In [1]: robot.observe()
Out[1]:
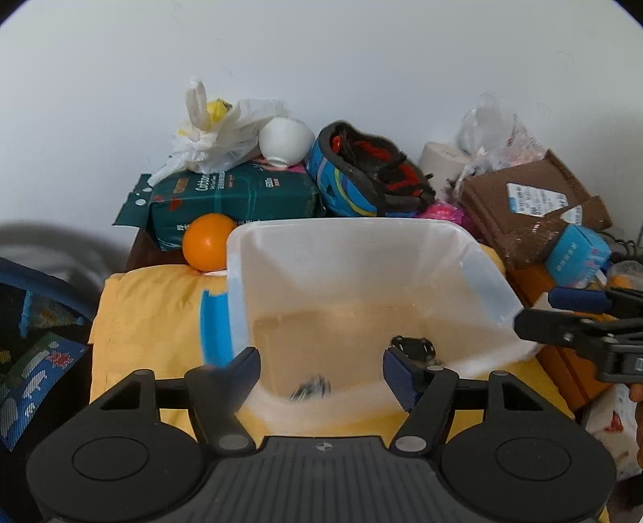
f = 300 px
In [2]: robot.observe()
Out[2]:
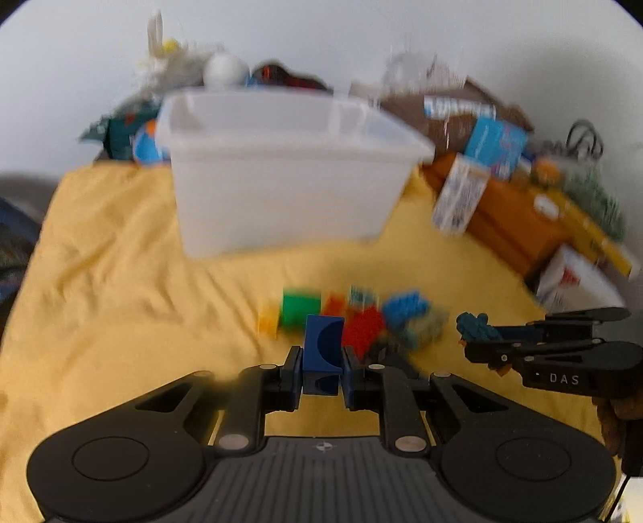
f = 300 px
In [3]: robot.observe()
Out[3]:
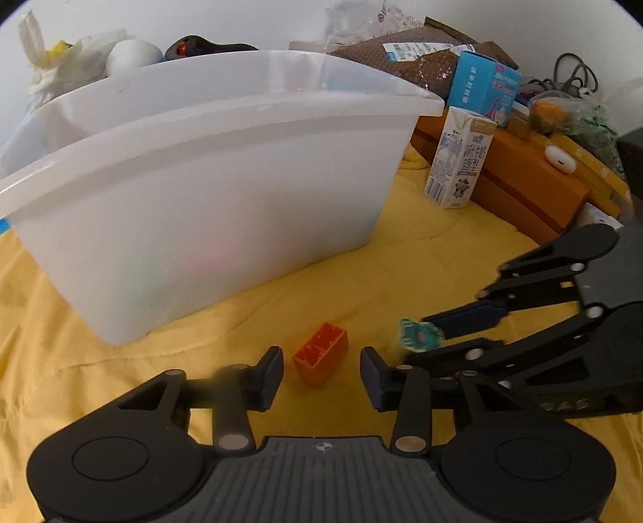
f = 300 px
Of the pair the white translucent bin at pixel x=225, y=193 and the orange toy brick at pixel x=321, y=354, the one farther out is the orange toy brick.
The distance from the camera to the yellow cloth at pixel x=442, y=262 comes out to 25.2 centimetres.
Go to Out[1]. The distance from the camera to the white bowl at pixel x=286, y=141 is 44.6 centimetres.
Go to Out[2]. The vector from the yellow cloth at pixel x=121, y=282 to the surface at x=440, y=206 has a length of 43.3 centimetres.
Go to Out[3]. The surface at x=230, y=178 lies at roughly 12.8 centimetres from the camera.
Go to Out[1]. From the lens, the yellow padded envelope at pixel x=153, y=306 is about 32.0 centimetres away.
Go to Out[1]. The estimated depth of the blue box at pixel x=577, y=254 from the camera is 33.6 centimetres.
